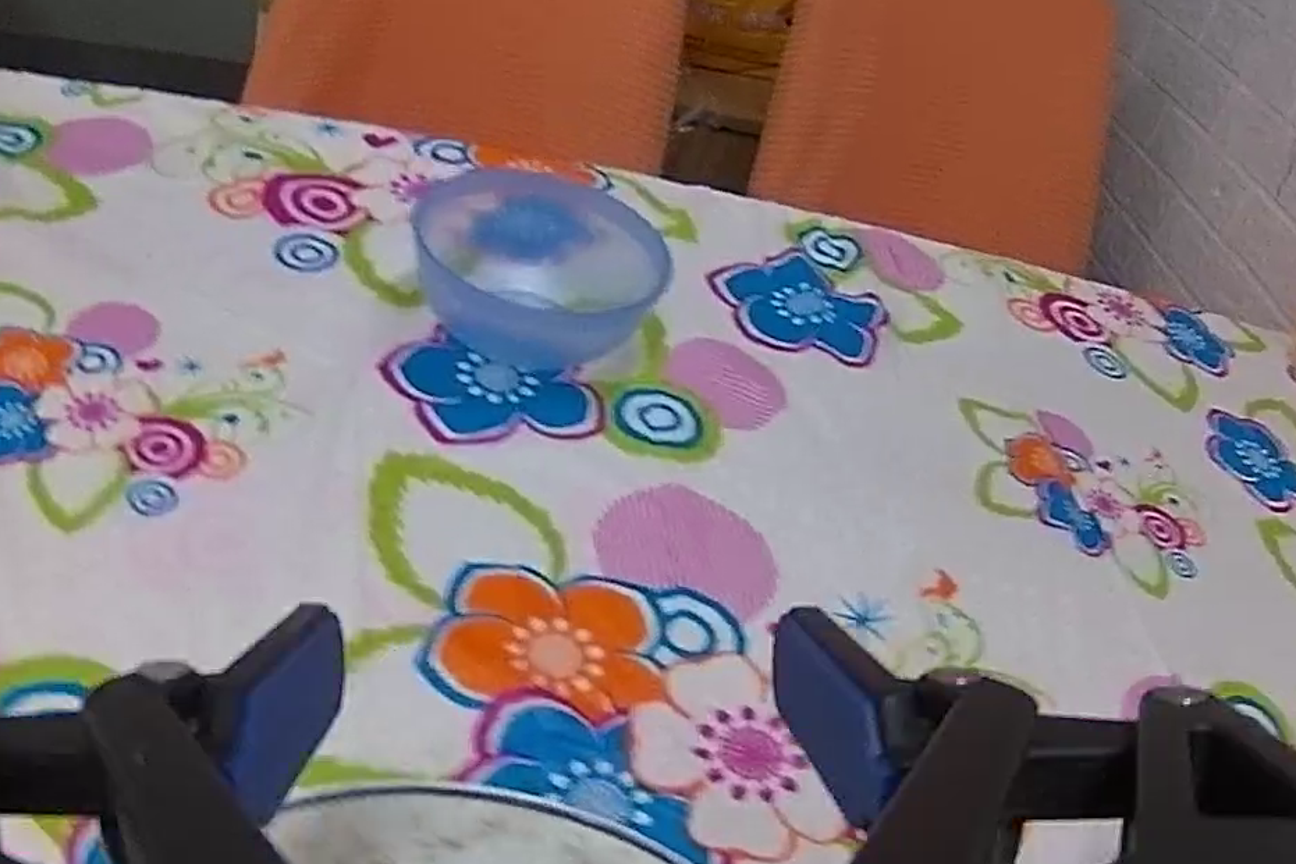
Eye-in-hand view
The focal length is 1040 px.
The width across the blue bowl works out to 10 cm.
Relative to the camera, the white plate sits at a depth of 21 cm.
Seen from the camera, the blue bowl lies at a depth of 44 cm.
